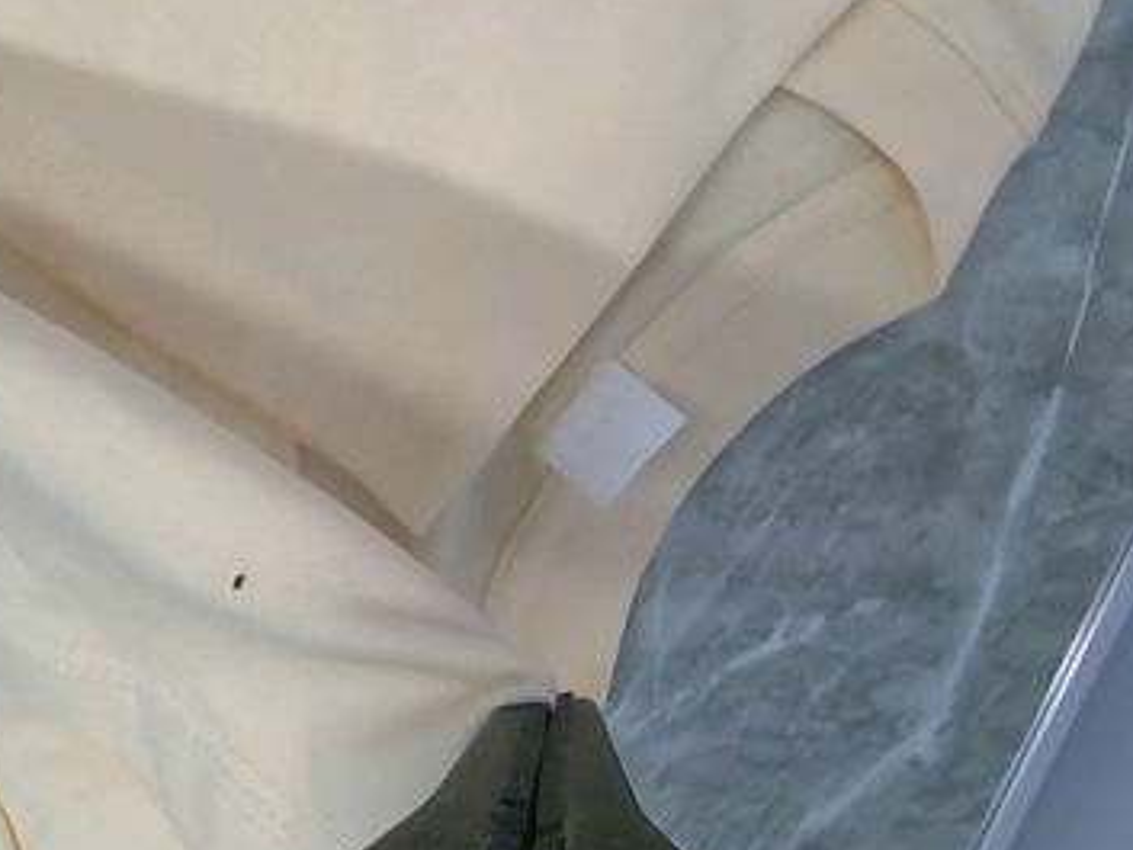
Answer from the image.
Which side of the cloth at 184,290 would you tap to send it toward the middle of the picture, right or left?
left

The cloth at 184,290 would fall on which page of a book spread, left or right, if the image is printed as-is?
left

